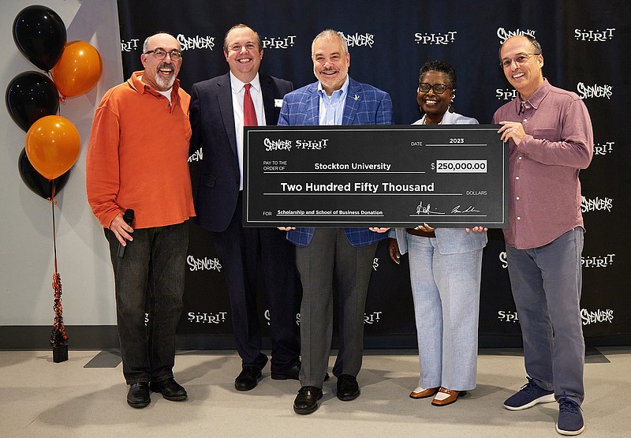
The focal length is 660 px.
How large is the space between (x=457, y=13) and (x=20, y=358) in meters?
3.43

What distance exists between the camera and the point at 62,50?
3.86m

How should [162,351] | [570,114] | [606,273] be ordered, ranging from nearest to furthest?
[570,114] → [162,351] → [606,273]

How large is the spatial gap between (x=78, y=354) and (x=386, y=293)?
200 cm

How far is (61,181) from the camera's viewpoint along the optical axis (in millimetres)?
4125

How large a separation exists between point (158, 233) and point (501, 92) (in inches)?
87.3

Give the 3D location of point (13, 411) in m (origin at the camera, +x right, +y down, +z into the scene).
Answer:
(-1.51, 0.96, 3.28)

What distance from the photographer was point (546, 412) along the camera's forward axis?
10.3 ft

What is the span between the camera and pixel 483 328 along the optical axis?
4148mm

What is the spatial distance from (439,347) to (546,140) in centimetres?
115

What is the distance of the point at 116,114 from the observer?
124 inches

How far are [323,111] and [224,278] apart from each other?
145 centimetres

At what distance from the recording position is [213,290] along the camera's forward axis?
13.8 ft

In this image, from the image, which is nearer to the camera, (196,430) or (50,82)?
(196,430)

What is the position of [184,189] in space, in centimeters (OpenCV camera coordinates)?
(-66, -15, 331)

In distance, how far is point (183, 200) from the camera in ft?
10.8

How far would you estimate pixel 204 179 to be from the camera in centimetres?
346

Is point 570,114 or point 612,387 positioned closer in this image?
point 570,114

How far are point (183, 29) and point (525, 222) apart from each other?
239cm

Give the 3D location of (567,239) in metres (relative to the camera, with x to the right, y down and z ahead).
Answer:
(1.11, 0.09, 2.91)

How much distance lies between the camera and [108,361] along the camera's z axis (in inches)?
159

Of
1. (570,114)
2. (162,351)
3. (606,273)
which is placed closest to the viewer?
(570,114)

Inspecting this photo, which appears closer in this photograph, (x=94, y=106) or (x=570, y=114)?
(x=570, y=114)
